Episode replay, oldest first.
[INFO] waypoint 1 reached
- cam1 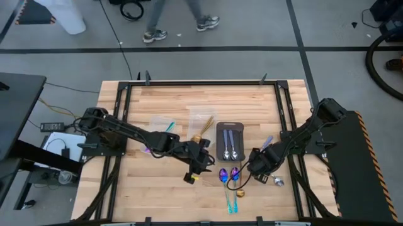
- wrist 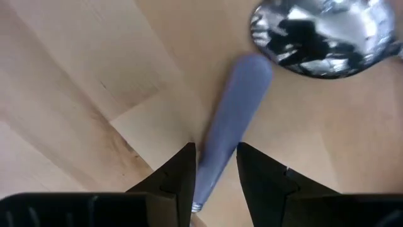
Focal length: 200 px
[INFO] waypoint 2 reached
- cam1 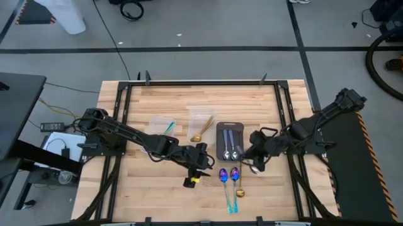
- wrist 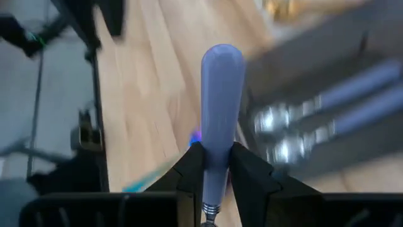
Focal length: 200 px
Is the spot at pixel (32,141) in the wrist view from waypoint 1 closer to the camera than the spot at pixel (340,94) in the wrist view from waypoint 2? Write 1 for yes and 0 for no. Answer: 1
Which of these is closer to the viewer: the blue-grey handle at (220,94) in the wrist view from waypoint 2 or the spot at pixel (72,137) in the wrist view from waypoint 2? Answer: the blue-grey handle at (220,94) in the wrist view from waypoint 2
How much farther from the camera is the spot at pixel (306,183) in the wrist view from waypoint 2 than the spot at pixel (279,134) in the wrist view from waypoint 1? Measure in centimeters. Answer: 12.4 cm
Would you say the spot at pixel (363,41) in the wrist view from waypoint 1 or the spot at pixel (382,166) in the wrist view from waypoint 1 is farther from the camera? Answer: the spot at pixel (382,166) in the wrist view from waypoint 1
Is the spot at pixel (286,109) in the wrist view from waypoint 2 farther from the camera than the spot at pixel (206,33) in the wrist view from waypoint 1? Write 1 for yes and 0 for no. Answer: 1
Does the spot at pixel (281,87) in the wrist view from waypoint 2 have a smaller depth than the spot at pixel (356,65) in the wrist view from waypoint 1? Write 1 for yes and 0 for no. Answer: 0
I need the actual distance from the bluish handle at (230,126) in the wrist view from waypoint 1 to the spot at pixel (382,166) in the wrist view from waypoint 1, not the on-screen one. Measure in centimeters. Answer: about 9.5 cm
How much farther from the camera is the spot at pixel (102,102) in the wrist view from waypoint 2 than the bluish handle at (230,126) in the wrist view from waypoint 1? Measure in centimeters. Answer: 33.7 cm
